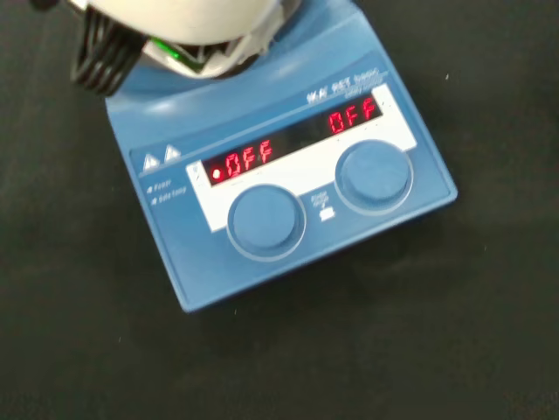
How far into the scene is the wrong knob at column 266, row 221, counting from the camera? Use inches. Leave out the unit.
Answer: 10.7
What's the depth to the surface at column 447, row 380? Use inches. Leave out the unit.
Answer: 10.6
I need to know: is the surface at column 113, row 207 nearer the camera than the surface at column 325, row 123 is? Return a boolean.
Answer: False
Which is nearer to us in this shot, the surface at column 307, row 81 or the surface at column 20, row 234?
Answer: surface at column 307, row 81
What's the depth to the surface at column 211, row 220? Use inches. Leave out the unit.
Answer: 11.1
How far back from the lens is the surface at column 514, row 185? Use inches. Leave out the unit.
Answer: 12.4
